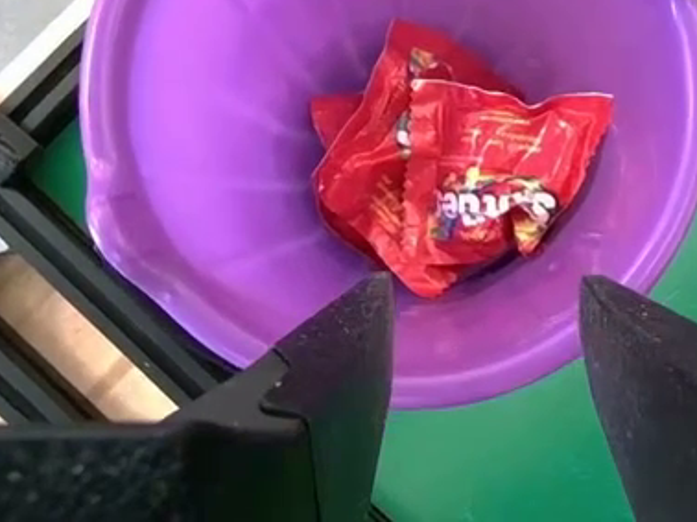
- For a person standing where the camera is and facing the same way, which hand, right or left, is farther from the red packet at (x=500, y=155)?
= left
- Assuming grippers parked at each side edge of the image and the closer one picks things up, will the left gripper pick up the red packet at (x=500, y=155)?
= no
